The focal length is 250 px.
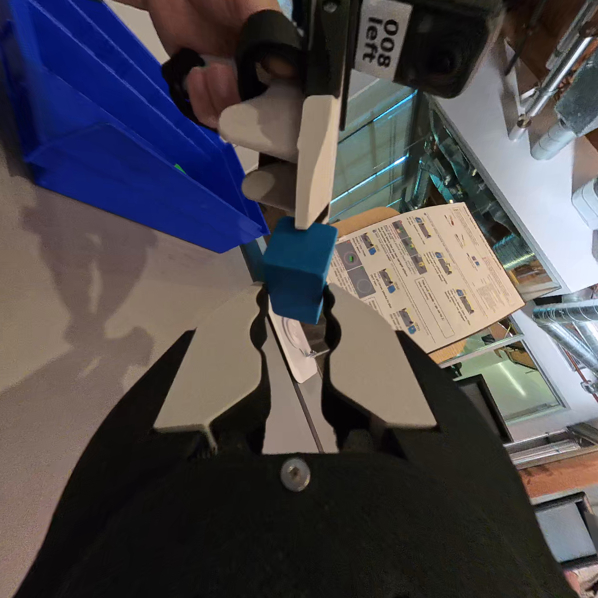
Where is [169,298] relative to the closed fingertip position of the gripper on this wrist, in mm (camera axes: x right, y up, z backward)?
(-156, -6, -160)

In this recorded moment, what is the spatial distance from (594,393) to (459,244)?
4166 millimetres

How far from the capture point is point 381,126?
4150mm

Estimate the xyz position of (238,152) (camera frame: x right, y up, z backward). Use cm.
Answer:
(-77.6, 188.1, -321.3)

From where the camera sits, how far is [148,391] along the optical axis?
0.234ft

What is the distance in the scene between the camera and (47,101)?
8.31 inches

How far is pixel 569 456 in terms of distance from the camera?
213.0 centimetres

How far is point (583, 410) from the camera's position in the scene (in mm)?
3033

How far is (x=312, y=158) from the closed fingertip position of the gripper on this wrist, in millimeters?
65

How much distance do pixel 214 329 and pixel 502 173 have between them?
329.8 cm

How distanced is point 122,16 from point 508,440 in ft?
11.036

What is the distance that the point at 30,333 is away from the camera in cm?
17.5

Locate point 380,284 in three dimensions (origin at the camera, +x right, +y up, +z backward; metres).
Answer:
(0.165, 0.029, -0.507)

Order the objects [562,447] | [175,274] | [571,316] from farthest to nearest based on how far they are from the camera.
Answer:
[562,447], [571,316], [175,274]

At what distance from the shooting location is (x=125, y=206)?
0.897 feet

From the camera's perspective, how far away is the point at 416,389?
2.84 inches

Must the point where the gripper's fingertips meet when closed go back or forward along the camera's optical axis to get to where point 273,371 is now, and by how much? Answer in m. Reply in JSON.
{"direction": "forward", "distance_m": 0.310}

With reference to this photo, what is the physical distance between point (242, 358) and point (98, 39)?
1.425 ft

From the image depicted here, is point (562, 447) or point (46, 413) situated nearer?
point (46, 413)

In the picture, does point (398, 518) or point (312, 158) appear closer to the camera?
point (398, 518)

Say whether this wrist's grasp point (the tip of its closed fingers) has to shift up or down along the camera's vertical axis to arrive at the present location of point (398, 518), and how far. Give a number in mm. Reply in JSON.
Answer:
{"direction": "down", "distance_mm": 45}

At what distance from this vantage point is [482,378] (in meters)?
0.808

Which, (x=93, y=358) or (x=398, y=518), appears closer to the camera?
(x=398, y=518)

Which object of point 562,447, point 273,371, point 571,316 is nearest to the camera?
point 273,371

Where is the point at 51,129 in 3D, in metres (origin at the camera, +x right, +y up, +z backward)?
(-0.200, 0.137, -0.203)

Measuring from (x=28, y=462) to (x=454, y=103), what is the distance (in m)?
3.688
